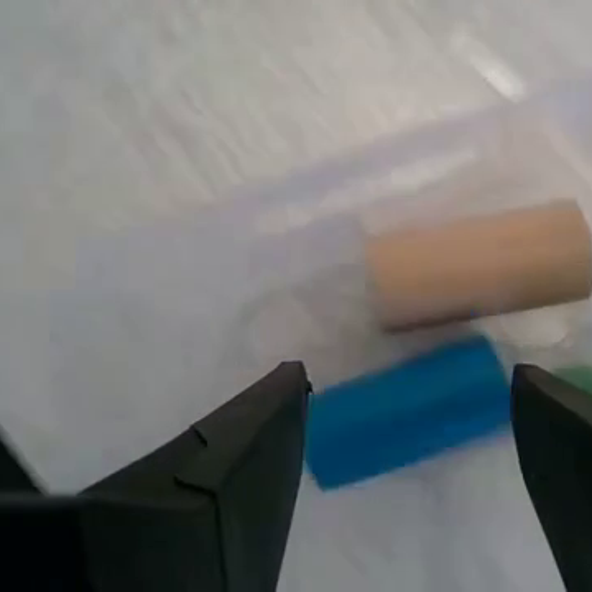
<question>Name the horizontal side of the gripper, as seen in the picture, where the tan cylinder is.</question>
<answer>right</answer>
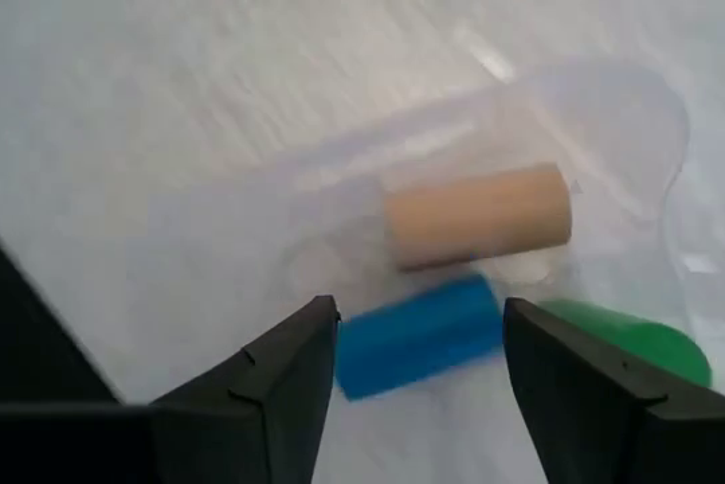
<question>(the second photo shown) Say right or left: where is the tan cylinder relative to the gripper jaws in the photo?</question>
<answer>right</answer>
